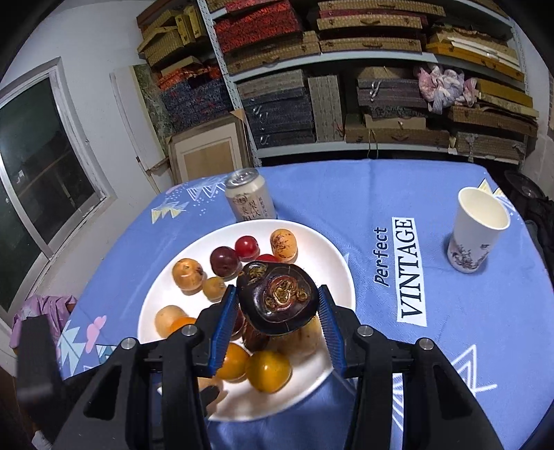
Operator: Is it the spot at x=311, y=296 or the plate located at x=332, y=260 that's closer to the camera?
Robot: the spot at x=311, y=296
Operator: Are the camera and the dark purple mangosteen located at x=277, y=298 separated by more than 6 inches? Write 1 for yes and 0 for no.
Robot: 0
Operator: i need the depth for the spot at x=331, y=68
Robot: about 34.4 inches
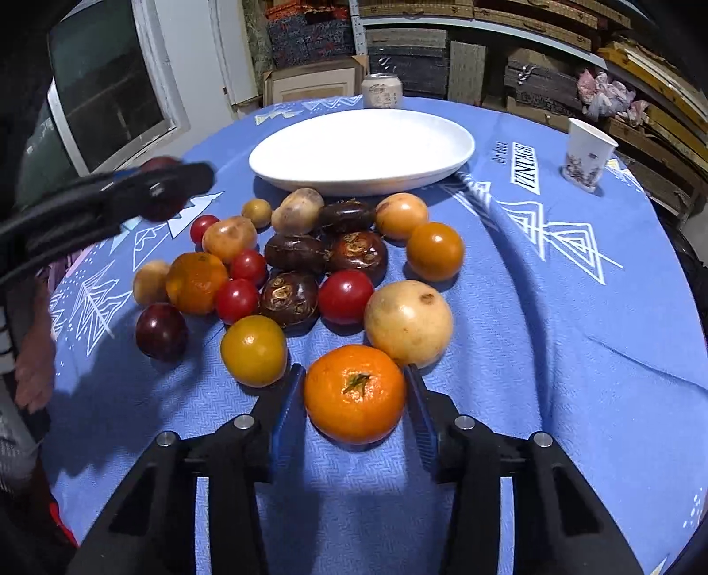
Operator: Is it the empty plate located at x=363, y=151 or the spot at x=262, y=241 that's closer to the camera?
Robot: the spot at x=262, y=241
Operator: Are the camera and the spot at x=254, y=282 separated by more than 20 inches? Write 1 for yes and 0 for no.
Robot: 0
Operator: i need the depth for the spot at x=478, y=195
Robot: about 8.1 inches
